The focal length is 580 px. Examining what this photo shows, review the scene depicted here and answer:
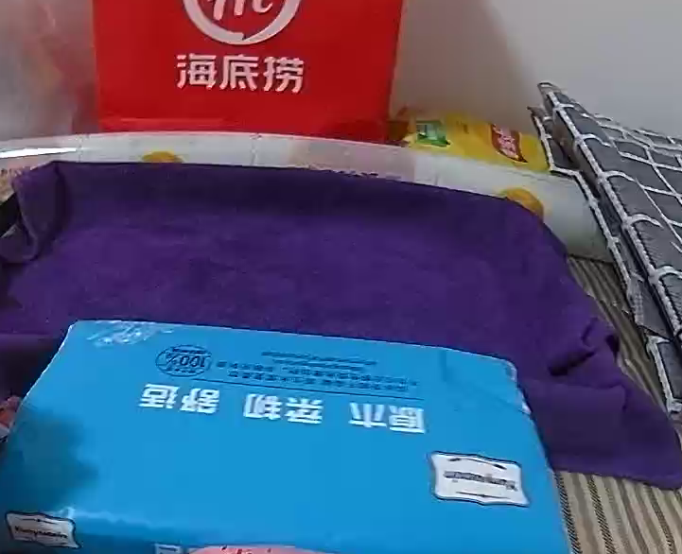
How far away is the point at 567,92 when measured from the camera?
1.730 feet

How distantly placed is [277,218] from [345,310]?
106 millimetres

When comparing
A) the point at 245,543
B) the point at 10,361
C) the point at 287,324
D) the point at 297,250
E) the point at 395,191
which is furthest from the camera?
the point at 395,191

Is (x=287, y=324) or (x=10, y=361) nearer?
(x=10, y=361)

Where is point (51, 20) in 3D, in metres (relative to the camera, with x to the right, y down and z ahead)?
(-0.238, -0.239, 0.430)

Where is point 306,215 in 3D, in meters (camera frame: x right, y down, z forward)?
(-0.022, -0.041, 0.383)

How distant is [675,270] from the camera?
0.966ft

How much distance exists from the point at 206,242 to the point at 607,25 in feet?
1.429

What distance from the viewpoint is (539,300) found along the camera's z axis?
0.998 feet

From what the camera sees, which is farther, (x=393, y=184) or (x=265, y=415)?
(x=393, y=184)

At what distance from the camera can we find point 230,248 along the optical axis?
34.8 cm

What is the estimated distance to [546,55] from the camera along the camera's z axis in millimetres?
511

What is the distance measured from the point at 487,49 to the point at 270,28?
220mm

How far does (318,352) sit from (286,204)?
0.722 ft

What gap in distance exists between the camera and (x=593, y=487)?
0.221 meters

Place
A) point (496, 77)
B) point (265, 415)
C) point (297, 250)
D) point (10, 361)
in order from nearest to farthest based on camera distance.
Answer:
1. point (265, 415)
2. point (10, 361)
3. point (297, 250)
4. point (496, 77)

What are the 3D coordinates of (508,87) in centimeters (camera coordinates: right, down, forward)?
(16.0, -18.8, 52.7)

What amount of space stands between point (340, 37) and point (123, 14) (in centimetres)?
16.1

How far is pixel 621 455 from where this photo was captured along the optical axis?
224 millimetres

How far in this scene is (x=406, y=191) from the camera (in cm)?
38.6

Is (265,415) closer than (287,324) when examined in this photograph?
Yes

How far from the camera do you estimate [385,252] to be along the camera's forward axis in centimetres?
36.4

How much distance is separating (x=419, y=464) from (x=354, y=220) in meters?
0.254
